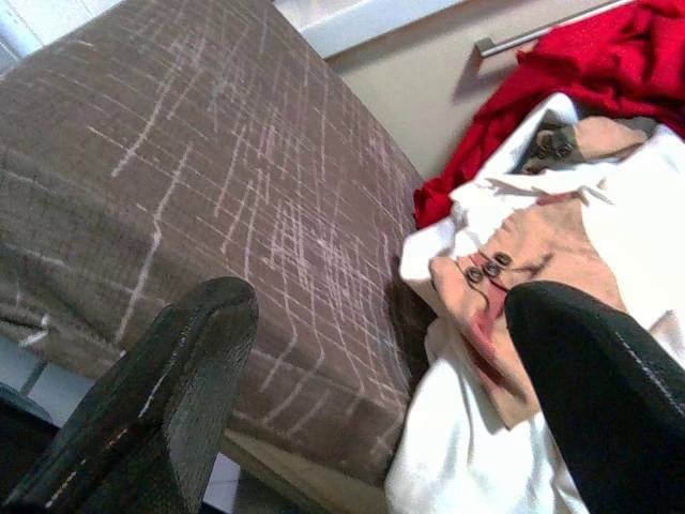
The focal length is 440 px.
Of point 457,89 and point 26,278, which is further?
point 457,89

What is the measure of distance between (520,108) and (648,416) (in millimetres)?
356

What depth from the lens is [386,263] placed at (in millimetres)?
349

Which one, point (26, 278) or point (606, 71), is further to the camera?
point (606, 71)

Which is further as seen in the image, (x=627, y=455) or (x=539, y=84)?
(x=539, y=84)

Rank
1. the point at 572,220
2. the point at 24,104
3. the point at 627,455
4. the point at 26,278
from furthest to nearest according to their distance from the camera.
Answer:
the point at 572,220
the point at 24,104
the point at 26,278
the point at 627,455

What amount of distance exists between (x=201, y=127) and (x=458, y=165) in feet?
0.865

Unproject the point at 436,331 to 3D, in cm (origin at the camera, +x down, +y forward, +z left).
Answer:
(4.5, 26.6, -5.6)

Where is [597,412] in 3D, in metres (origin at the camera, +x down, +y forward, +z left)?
(0.025, 0.071, -0.041)

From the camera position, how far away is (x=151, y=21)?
26.5cm

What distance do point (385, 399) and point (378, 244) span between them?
14.8 centimetres

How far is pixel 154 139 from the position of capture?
7.99 inches

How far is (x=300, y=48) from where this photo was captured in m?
0.386

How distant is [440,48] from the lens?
1.438ft

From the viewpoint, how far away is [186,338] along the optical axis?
69mm

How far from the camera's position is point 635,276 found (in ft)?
0.769

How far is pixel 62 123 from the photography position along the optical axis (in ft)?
0.549

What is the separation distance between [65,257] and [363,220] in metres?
0.236

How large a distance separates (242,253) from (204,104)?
104mm

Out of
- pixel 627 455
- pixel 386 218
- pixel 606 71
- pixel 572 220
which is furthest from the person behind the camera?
pixel 386 218

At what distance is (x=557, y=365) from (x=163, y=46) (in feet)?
0.885

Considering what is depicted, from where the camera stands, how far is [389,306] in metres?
0.314

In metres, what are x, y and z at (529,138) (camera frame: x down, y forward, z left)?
(-0.090, 0.330, -0.140)
